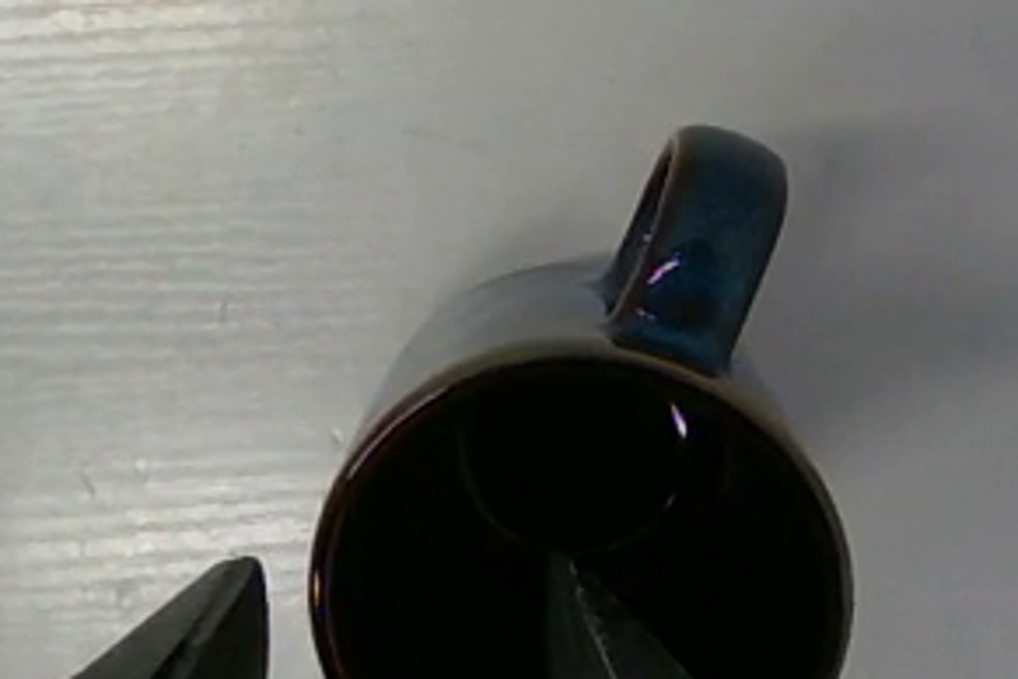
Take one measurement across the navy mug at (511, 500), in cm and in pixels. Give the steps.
True size ≈ 5.7 cm
Opposite edges: (315, 533), (802, 453)
Apparent size = √((802 - 315)² + (533 - 453)²) = 494 px
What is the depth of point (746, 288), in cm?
16.1
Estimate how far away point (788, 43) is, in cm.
21.9
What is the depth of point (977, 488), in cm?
23.6
